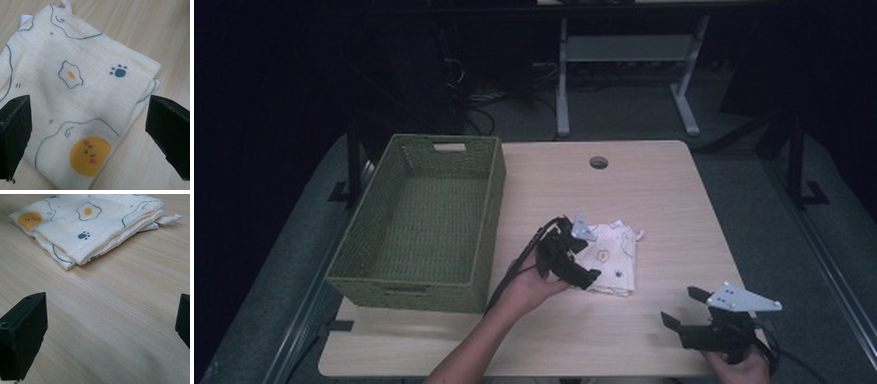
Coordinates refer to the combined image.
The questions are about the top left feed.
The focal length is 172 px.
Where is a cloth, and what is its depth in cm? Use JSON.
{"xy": [73, 91], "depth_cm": 17.5}
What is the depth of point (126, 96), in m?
0.17
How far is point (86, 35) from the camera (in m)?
0.19
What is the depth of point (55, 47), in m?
0.19
